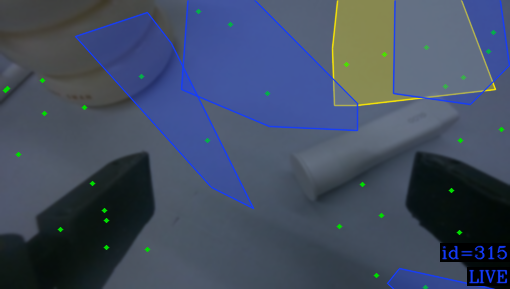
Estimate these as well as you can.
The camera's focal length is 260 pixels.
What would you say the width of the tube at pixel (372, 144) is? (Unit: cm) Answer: 2.0 cm
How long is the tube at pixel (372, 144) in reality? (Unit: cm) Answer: 8.5 cm
